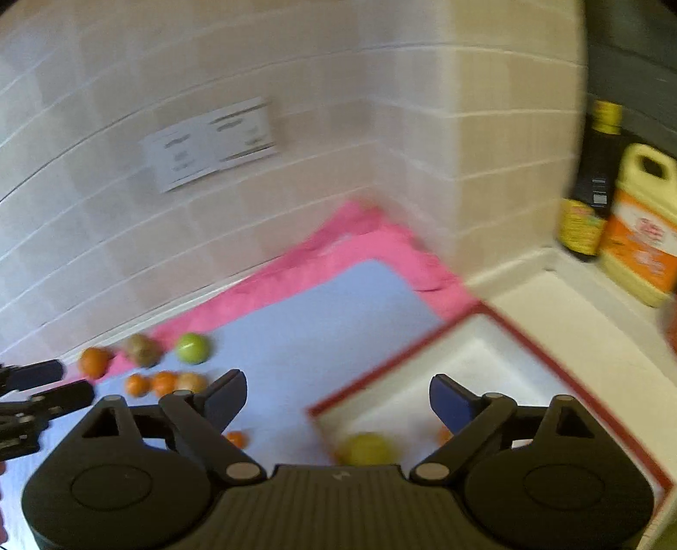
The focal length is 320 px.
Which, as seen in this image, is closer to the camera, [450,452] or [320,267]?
[450,452]

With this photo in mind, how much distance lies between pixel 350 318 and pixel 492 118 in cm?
31.3

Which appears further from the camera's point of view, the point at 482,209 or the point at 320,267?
the point at 320,267

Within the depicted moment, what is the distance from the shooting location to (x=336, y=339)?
418 mm

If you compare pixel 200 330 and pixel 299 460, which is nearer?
pixel 299 460

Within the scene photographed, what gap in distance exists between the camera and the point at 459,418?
94 mm

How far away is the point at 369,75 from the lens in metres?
0.393

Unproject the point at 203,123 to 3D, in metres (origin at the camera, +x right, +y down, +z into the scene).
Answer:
(-0.175, -0.199, 0.363)

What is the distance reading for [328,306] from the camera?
1.522 ft

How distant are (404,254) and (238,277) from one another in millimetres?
266

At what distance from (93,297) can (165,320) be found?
0.445ft

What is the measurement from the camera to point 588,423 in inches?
2.33

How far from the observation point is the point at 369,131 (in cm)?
46.5

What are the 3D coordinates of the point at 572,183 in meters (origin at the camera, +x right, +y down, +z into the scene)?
(0.376, -0.155, 0.408)

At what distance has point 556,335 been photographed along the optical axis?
39.0 cm

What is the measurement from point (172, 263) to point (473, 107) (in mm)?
457

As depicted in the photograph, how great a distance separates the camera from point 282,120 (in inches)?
16.03

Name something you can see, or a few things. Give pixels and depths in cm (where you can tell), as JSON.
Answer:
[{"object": "pink towel", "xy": [360, 243], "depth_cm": 50.2}, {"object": "yellow-green fruit", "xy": [366, 447], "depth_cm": 26.5}, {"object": "wall socket", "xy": [208, 144], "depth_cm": 38.1}, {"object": "yellow detergent jug", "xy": [641, 235]}, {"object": "dark sauce bottle", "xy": [591, 191], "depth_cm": 37.1}]
